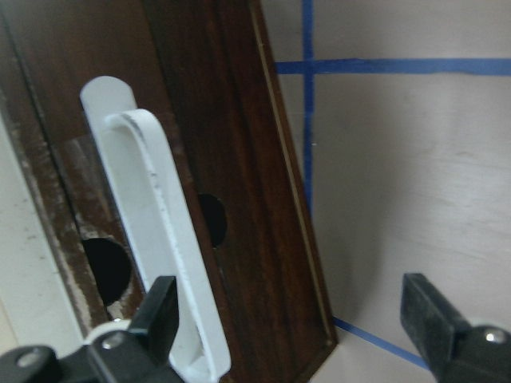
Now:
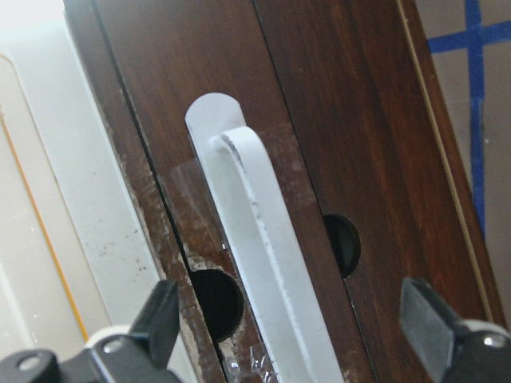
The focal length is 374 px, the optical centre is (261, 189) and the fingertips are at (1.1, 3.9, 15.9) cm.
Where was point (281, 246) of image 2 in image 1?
[175, 211]
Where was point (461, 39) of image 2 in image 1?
[299, 67]
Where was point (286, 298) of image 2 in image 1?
[177, 255]
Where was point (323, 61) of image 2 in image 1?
[200, 65]
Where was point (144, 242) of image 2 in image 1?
[34, 212]
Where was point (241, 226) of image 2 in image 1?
[132, 198]
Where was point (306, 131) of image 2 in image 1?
[186, 122]
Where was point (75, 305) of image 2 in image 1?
out of view
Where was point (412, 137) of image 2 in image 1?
[264, 137]
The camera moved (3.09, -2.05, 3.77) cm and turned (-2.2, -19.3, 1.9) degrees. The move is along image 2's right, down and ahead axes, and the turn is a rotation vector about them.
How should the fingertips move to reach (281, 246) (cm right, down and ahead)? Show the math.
In image 1: (175, 211)
Lens distortion: small
Without the rotation = (175, 211) rotated by (2.2, 19.3, -1.9) degrees = (303, 197)
Parallax in y = 197 - 246 = -49 px
Pixels from centre = 197 - 189 = 8 px
Depth = (focal length · move down - pixels from centre · move ahead) / parallax = (374 · (-2.05) - 8 · 3.77) / (-49) = (-766.7 - 30.16) / (-49) = -796.86 / (-49) = 16.3 cm
Right of the camera = (x - centre x) · depth / focal length = (281 - 261) · 16.3 / 374 = 0.9 cm
Down from the camera = (y - centre y) · depth / focal length = (246 - 189) · 16.3 / 374 = 2.5 cm
Offset = (right, down, depth) - fingertips = (0.9, 2.5, 16.3) - (1.1, 3.9, 15.9) = (-0.2, -1.4, 0.4) cm
Would the fingertips close on that exact spot? maybe
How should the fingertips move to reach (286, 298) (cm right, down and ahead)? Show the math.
In image 1: (177, 255)
Lens distortion: small
Without the rotation = (177, 255) rotated by (2.2, 19.3, -1.9) degrees = (307, 240)
Parallax in y = 240 - 298 = -58 px
Pixels from centre = 240 - 189 = 51 px
Depth = (focal length · move down - pixels from centre · move ahead) / parallax = (374 · (-2.05) - 51 · 3.77) / (-58) = (-766.7 - 192.27) / (-58) = -958.97 / (-58) = 16.5 cm
Right of the camera = (x - centre x) · depth / focal length = (286 - 261) · 16.5 / 374 = 1.1 cm
Down from the camera = (y - centre y) · depth / focal length = (298 - 189) · 16.5 / 374 = 4.8 cm
Offset = (right, down, depth) - fingertips = (1.1, 4.8, 16.5) - (1.1, 3.9, 15.9) = (0.0, 0.9, 0.6) cm
Would the fingertips close on that exact spot? maybe
